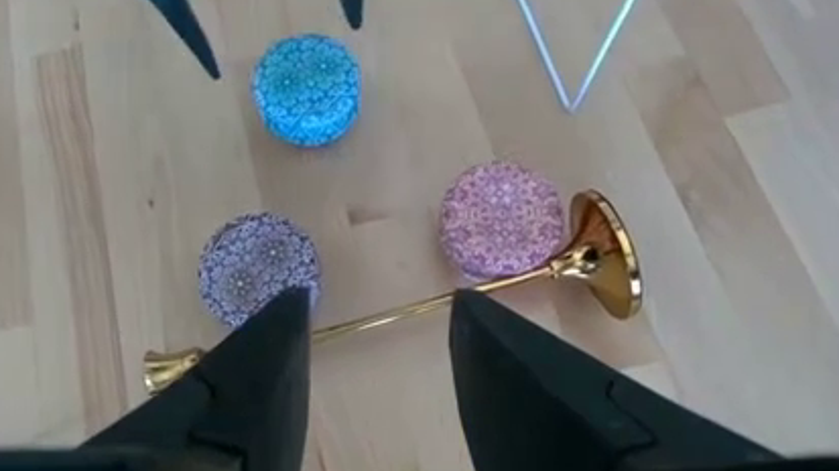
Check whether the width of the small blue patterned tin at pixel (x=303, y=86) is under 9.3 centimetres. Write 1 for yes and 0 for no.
1
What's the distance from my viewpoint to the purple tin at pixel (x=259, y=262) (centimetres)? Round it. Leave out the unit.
34
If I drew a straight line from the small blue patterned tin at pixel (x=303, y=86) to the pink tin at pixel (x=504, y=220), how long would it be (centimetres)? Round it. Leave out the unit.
13
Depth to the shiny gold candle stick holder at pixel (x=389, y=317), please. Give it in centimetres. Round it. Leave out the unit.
35
